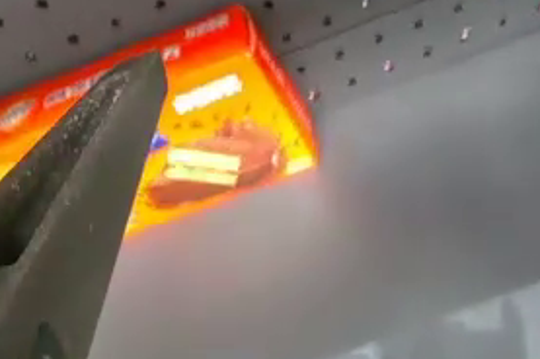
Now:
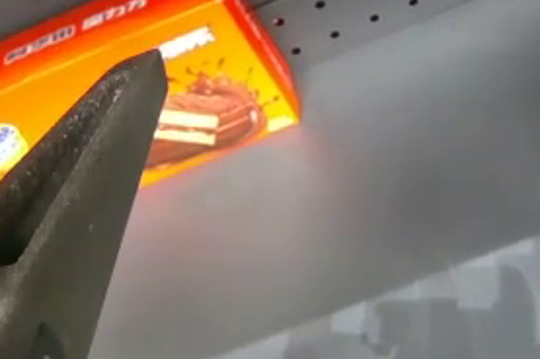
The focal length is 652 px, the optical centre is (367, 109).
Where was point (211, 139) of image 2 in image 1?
[233, 180]
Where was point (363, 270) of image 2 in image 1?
[376, 311]
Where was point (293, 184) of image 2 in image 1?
[310, 225]
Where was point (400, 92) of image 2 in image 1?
[413, 139]
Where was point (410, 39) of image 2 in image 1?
[423, 88]
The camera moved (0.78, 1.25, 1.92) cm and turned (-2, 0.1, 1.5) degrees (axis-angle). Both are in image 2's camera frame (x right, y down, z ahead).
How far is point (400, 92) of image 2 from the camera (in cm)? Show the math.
Same point in image 1: (413, 139)
Lens distortion: small
With the camera's turn undone = (413, 139) rotated by (2, -0.1, -1.5) degrees = (412, 115)
Parallax in y = 115 − 92 = 23 px
Pixels from centre = 115 − 109 = 6 px
Depth = (focal length × move down − pixels from centre × move ahead) ÷ parallax = (652 × 1.25 − 6 × 1.92) ÷ 23 = (815 − 11.52) ÷ 23 = 803.48 ÷ 23 = 34.9 cm
